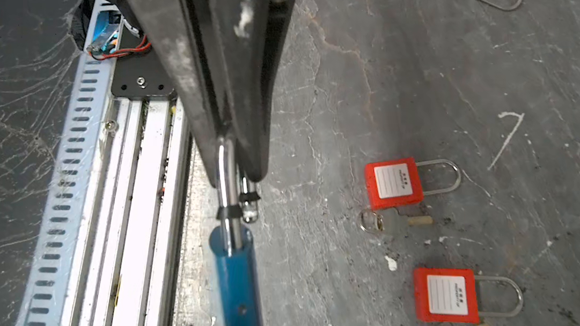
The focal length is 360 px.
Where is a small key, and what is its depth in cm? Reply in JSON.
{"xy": [388, 223], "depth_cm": 33.4}
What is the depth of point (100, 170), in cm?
36.4
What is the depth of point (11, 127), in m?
0.385
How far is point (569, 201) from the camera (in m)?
0.334
